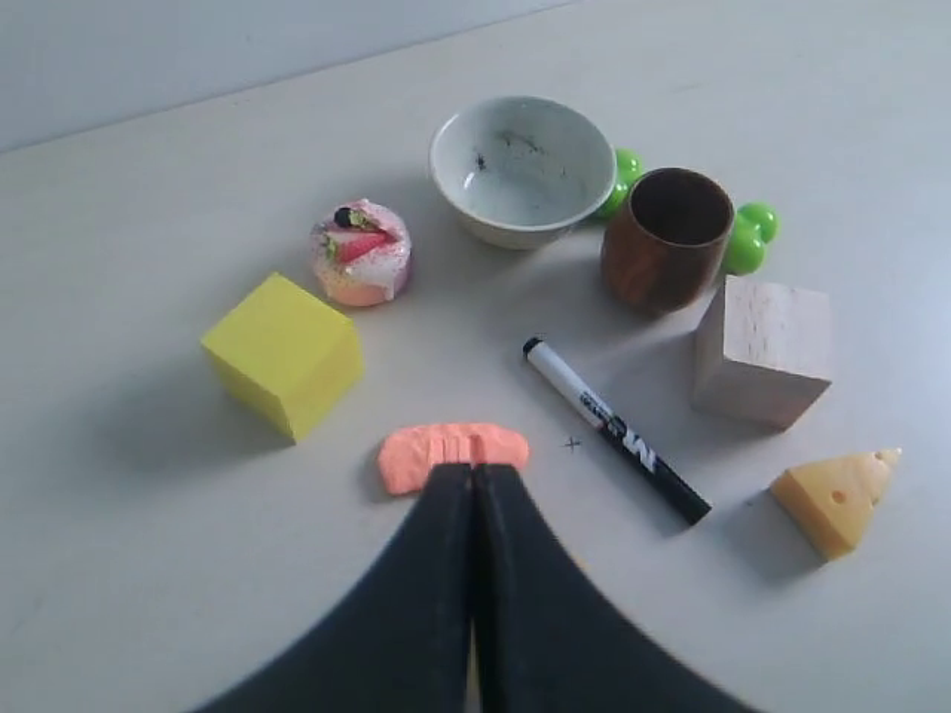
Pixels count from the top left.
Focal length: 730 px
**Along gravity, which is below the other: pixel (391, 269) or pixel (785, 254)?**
pixel (785, 254)

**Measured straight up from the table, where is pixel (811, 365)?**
6.1 centimetres

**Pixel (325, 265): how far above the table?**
3.8 centimetres

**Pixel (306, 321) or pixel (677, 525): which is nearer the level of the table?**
pixel (677, 525)

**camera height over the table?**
40.6 centimetres

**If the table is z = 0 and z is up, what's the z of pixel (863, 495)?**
3.4 centimetres

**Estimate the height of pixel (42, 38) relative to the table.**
8.1 centimetres

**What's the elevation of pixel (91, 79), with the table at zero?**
4.1 centimetres

